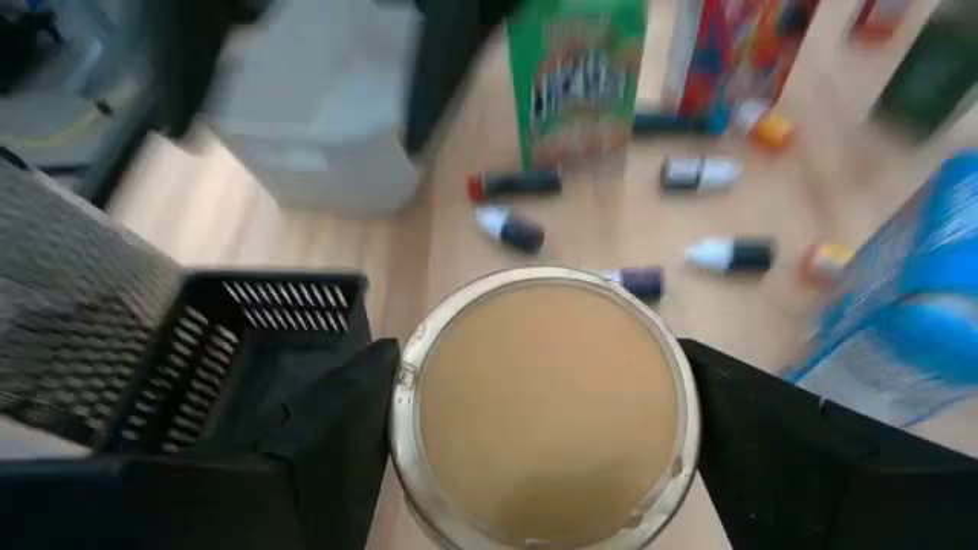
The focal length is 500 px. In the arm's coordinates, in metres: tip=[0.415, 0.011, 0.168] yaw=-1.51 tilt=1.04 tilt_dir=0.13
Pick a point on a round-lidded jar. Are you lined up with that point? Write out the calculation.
Round-lidded jar: pixel (544, 407)
Going straight down, the gripper lands at: (538, 365)
Gap right in the picture ≈ 0.001 m
Gap up in the picture ≈ -0.016 m
Picture right, in the arm's axes = (cos(yaw), sin(yaw)) = (cos(-1.51), sin(-1.51)) = (0.061, -0.998)
Picture up, in the arm's axes = (-sin(yaw), cos(yaw)) = (0.998, 0.061)
Move = gap right × picture right + gap up × picture up = 0.001 × (0.061, -0.998) + (-0.016) × (0.998, 0.061) = (-0.016, -0.002) m
Goal = tip + move = (0.415, 0.011) + (-0.016, -0.002) = (0.399, 0.009) m
Length of the move = √((-0.016)² + (-0.002)²) = 0.016 m
Lined up (within 0.02 m)? 0.016 < 0.02, so yes
